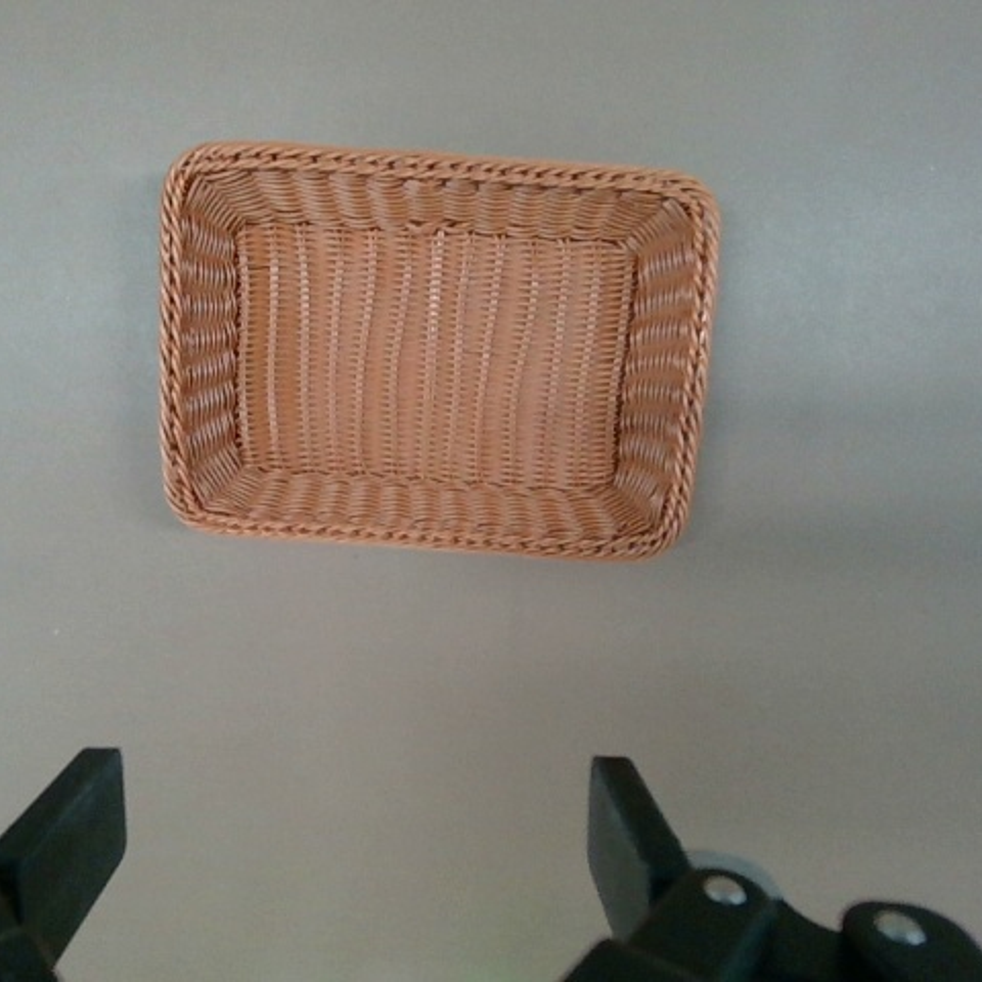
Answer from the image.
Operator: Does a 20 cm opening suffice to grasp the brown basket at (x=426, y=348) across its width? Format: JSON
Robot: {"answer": false}
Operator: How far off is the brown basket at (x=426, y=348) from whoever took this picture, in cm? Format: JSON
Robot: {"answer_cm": 55.6}
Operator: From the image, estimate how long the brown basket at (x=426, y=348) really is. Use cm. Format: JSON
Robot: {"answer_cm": 34.1}
